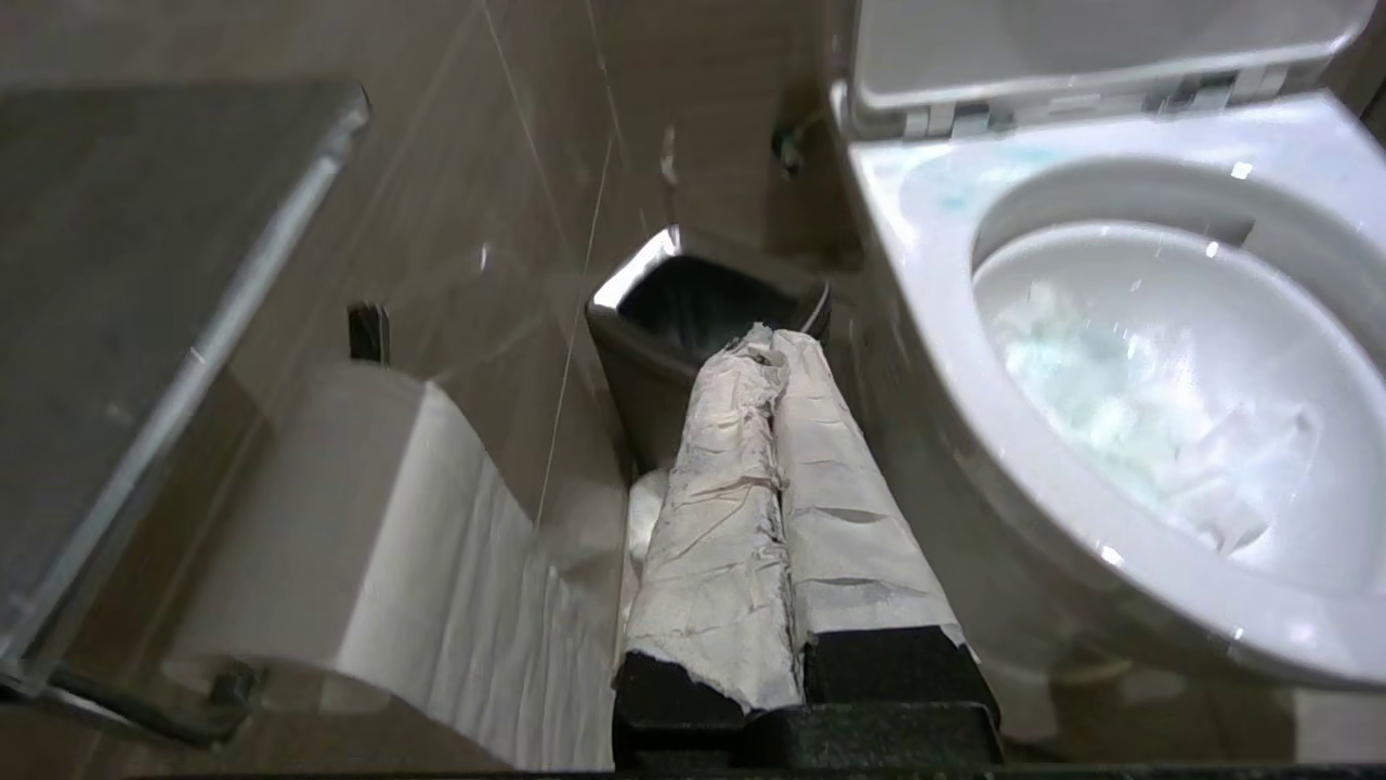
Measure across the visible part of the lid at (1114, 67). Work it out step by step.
Physical size ≈ 38.2 cm
Opposite edges: (853, 67), (1322, 67)
Size in pixels = 1322 - 853 = 469 px
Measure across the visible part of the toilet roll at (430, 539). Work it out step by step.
Physical size ≈ 9.8 cm
Opposite edges: (392, 694), (461, 415)
Size in pixels = sqrt((461 - 392)^2 + (694 - 415)^2) = 287 px
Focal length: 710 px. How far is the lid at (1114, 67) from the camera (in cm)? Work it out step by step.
Distance from the camera = focal length * physical size / size in pixels = 710 * 38.2 / 469 = 57.8 cm
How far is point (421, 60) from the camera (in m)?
0.438
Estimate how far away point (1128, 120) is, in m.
0.596
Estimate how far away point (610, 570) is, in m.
0.811
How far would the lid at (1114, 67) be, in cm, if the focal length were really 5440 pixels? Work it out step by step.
Distance from the camera = focal length * physical size / size in pixels = 5440 * 38.2 / 469 = 443.1 cm
